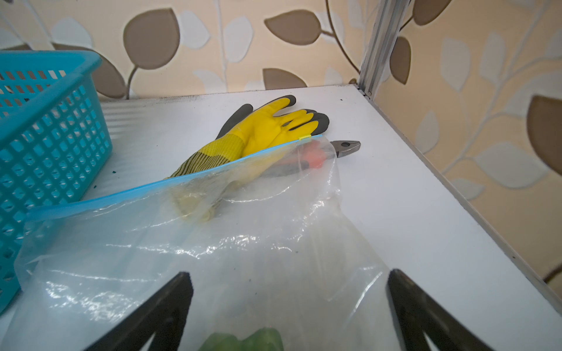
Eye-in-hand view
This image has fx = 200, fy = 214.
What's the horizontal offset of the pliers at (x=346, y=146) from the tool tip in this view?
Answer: Right 8.7cm.
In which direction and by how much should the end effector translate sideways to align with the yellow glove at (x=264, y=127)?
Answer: Left 3.1cm.
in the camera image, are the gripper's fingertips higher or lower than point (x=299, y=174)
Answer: Lower.
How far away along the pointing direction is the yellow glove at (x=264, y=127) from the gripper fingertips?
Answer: Around 20.9cm.
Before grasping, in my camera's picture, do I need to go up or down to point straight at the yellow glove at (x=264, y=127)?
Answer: Up.
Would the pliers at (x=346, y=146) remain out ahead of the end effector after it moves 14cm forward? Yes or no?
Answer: Yes.
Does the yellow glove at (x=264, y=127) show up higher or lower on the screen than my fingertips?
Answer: Higher.
